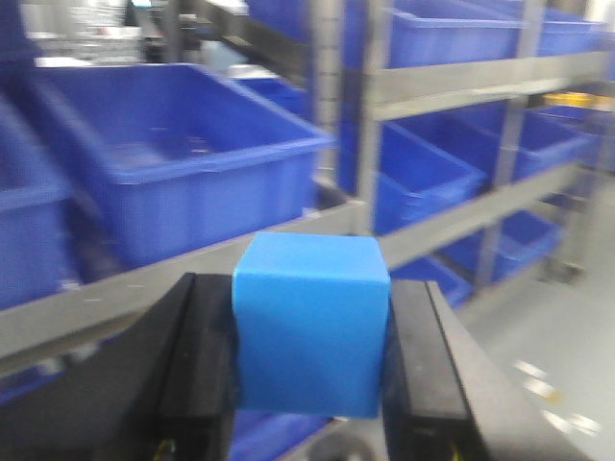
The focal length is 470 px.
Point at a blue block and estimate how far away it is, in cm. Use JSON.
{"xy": [310, 293], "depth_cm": 9.8}
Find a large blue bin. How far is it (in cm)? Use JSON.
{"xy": [186, 163], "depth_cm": 63.1}
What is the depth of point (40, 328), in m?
0.574
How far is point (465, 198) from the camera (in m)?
1.365
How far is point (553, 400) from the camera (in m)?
1.537
